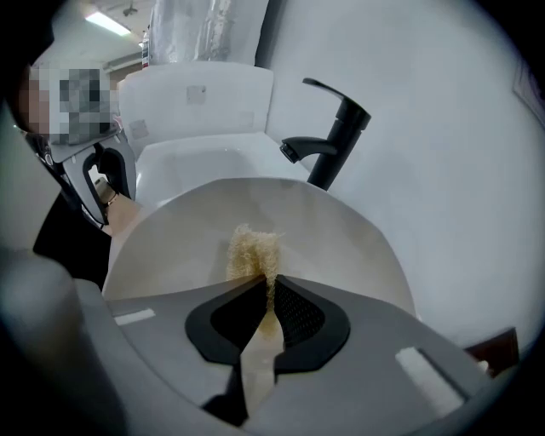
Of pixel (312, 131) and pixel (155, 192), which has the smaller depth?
The nearer one is pixel (155, 192).
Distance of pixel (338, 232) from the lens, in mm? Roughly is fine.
It's about 163 mm away.
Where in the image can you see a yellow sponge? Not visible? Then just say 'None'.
(254, 251)
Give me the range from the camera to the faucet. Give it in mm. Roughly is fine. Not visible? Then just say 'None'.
Its depth is about 144 mm.
